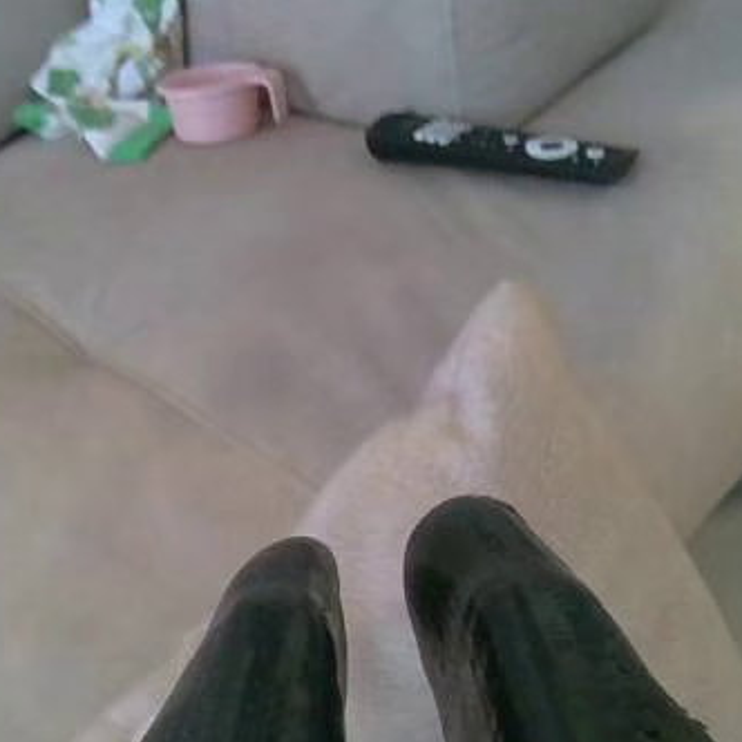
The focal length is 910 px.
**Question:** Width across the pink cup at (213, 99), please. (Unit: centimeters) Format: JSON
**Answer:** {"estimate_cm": 8.4}

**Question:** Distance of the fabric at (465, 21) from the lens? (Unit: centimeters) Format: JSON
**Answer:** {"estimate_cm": 54.2}

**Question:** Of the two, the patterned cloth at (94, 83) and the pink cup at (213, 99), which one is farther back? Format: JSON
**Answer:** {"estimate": "patterned cloth"}

